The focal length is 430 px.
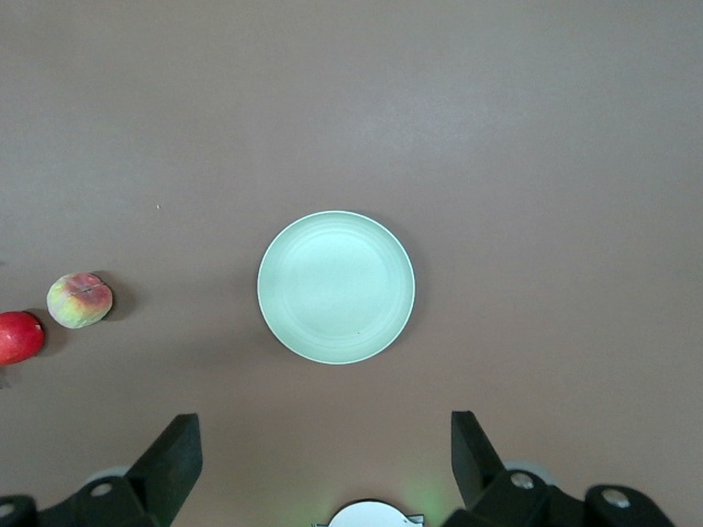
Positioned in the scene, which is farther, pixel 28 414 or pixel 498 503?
pixel 28 414

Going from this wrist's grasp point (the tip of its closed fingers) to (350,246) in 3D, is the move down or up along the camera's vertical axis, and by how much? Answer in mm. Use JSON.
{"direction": "up", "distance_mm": 87}

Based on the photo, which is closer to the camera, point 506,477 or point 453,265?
point 506,477

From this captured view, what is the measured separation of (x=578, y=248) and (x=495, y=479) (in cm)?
58.7

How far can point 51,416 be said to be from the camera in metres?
0.68

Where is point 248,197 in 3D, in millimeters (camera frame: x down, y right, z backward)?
(-98, -152, -611)

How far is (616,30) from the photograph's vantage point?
56.0 cm

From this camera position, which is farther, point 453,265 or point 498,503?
point 453,265

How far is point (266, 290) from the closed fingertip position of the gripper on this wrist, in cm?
46.3

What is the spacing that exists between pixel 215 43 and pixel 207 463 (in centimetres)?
63.9

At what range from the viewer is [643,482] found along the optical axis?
2.237 ft

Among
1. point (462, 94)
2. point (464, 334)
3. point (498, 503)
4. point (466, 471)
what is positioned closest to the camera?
point (498, 503)

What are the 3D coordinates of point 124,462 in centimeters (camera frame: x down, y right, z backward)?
(32.5, -37.7, -69.1)

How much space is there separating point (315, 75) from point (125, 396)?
570mm

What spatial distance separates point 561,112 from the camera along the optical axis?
0.58 metres

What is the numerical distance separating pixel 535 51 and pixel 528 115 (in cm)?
8.4

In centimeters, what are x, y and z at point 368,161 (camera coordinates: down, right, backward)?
(-14.5, 2.0, -59.9)

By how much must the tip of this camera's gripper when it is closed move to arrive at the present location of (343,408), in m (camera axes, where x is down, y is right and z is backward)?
(0.166, -0.007, -0.504)

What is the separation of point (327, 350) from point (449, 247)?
23.5 centimetres

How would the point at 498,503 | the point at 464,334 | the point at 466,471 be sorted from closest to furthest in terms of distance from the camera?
the point at 498,503
the point at 466,471
the point at 464,334

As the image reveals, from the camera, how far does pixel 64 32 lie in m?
0.57

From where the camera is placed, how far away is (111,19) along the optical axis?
0.57 metres

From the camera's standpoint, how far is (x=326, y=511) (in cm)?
70.2

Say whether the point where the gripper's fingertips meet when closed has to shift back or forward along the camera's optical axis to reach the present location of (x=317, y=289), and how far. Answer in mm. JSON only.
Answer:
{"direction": "forward", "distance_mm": 460}

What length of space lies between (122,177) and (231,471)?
1.610 ft

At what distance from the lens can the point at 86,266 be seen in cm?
63.3

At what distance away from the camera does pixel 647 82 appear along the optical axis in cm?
57.1
